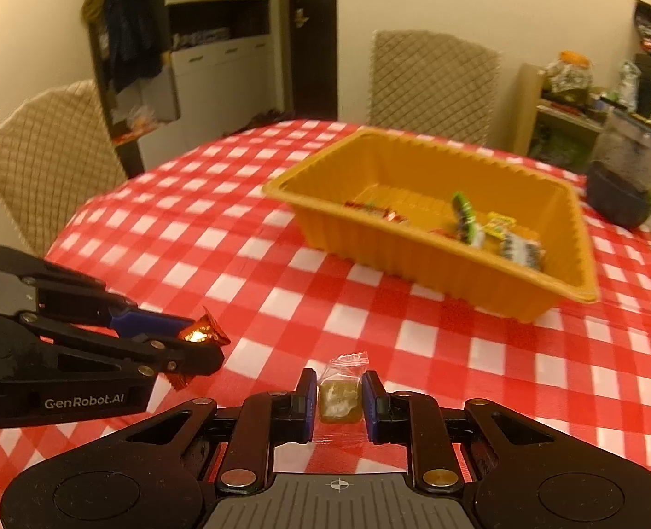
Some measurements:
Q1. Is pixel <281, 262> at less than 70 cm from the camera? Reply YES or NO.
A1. YES

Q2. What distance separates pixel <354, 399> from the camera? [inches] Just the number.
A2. 4.9

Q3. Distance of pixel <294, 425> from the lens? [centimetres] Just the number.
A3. 8.5

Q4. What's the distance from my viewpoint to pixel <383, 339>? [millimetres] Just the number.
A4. 242

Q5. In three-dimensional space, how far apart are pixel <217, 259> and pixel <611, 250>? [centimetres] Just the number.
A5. 45.9

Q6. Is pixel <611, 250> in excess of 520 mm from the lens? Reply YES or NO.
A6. NO

